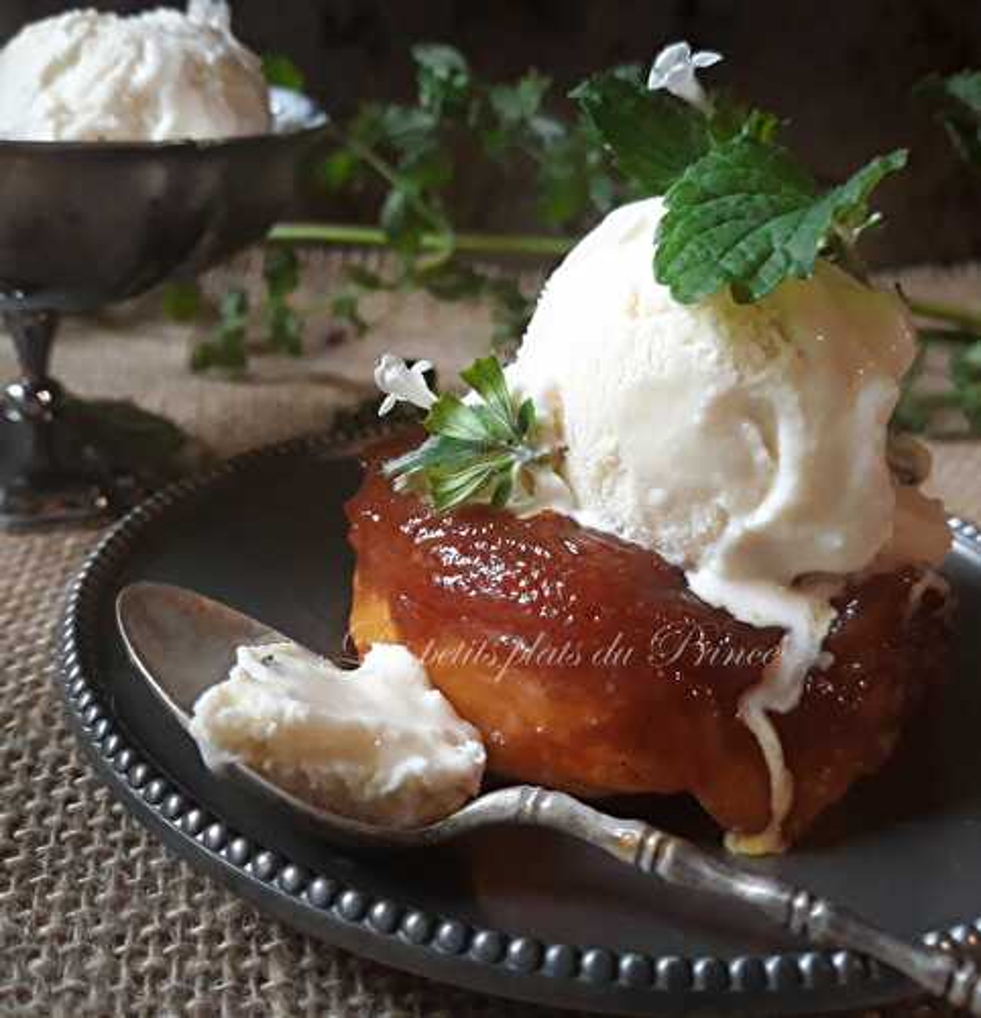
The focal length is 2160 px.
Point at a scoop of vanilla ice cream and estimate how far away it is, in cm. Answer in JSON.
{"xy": [729, 438], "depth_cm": 30.2}
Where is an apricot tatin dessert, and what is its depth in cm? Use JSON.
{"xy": [672, 495], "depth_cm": 30.6}
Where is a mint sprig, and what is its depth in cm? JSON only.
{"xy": [725, 192], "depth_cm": 29.9}
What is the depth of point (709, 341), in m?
0.300
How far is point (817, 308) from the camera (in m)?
0.301
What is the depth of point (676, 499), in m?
0.306
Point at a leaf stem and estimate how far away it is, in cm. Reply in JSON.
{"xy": [430, 239], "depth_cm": 53.2}
